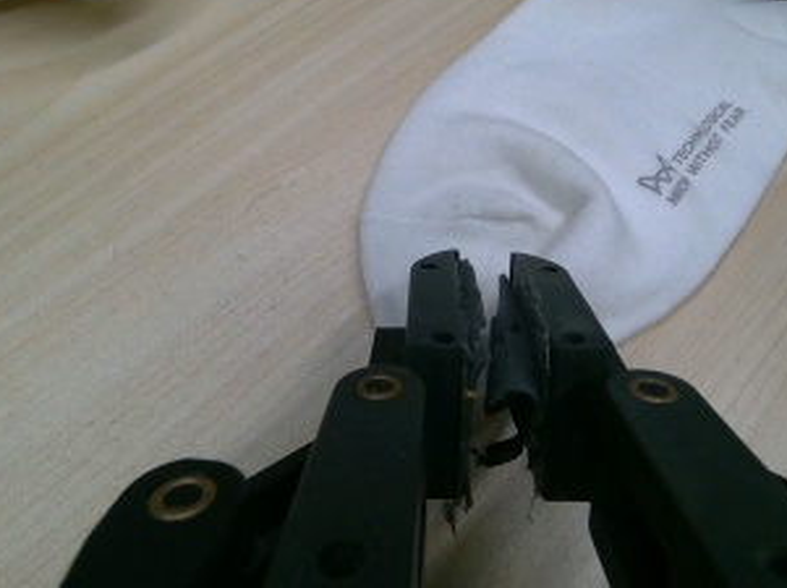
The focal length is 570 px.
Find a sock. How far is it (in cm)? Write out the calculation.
Pixel: (584, 152)
Edge pixels: (488, 37), (730, 241)
Apparent span = sqrt((730 - 488)**2 + (241 - 37)**2) = 317 px
Physical span ~ 8.1 cm
Depth = focal length * physical span / apparent span = 570 * 8.1 / 317 = 14.6 cm
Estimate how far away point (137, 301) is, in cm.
11.1
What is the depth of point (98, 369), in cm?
10.5
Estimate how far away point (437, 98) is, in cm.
14.1
